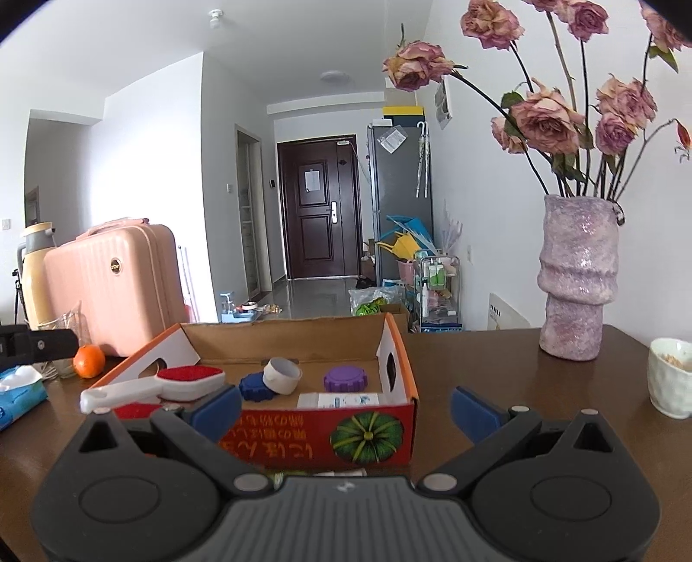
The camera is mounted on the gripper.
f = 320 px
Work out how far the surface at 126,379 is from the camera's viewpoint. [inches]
12.3 inches.
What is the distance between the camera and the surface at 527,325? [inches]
39.5 inches.
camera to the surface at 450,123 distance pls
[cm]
177.0 centimetres.
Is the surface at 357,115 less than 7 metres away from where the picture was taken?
Yes.
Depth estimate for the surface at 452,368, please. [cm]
42.7 centimetres.
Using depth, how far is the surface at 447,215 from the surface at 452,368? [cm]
204.8 centimetres.
